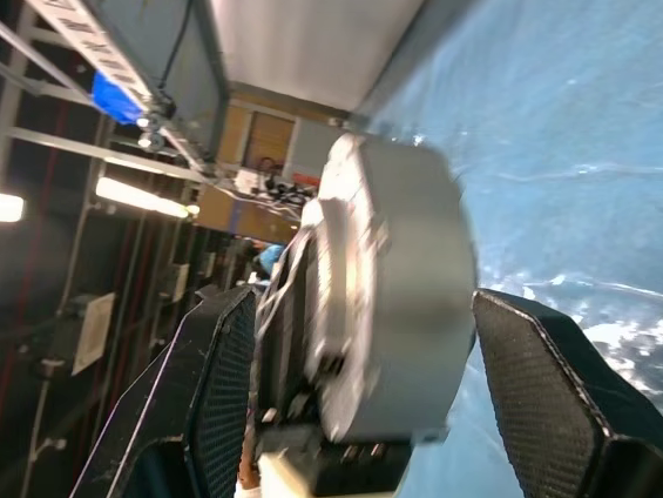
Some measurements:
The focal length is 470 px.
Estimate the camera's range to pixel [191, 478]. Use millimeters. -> About 60mm.
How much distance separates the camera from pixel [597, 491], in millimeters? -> About 62mm.
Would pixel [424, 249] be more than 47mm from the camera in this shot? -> Yes.
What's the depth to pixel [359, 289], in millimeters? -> About 101mm.
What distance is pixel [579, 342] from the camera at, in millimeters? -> About 75mm.
